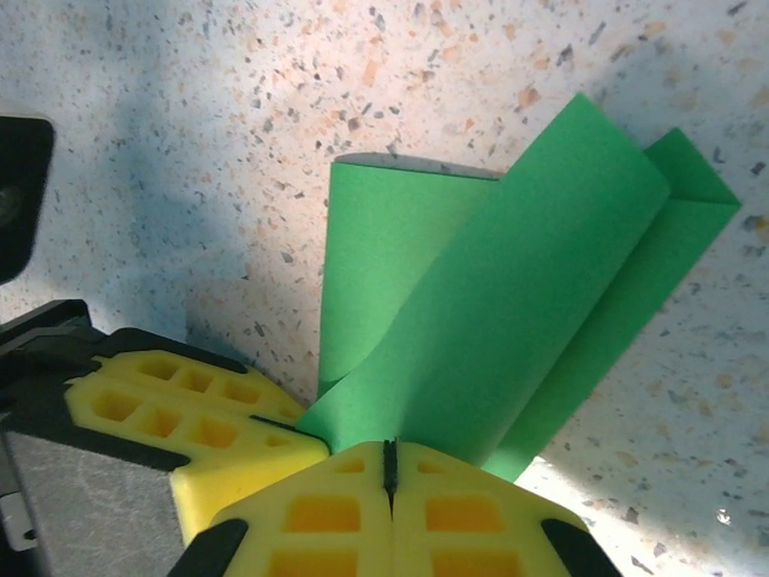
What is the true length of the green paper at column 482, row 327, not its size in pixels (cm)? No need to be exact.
7 cm

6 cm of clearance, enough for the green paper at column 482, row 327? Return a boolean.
true

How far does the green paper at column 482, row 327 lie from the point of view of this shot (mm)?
86 mm

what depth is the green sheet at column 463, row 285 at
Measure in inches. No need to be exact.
3 in

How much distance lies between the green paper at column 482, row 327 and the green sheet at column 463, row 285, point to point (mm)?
8 mm

